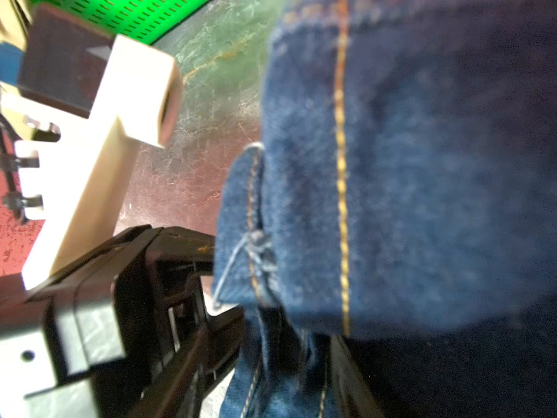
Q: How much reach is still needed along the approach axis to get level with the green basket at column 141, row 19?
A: The green basket at column 141, row 19 is 18.4 cm ahead.
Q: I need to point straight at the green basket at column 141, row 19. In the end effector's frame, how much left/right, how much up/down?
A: The gripper should go 10.3 cm left and 12.8 cm up.
